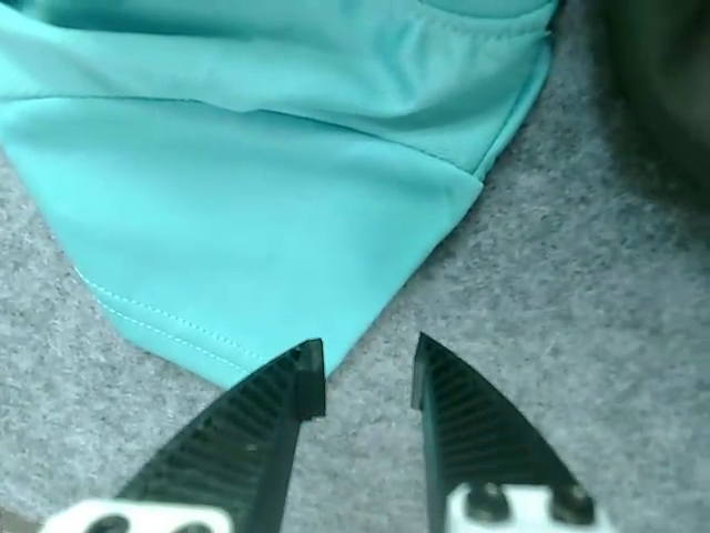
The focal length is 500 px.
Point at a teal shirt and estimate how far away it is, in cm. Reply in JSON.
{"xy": [256, 167], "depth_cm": 14.3}
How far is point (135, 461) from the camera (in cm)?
18.9
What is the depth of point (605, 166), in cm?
14.0
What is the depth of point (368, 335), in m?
0.16
